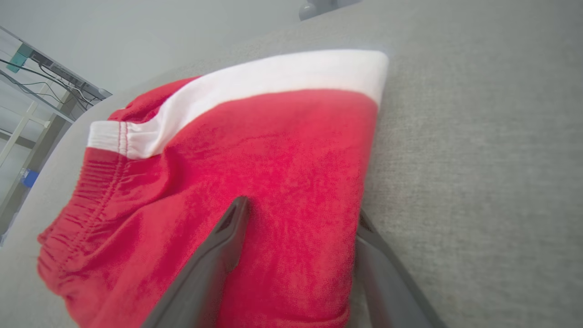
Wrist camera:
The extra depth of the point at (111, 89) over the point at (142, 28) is 300mm.
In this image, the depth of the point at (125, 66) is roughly 711mm.
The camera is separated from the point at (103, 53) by 668mm.
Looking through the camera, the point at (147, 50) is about 622mm away.
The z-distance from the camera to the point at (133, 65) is 698mm.
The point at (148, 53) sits 632mm from the camera.
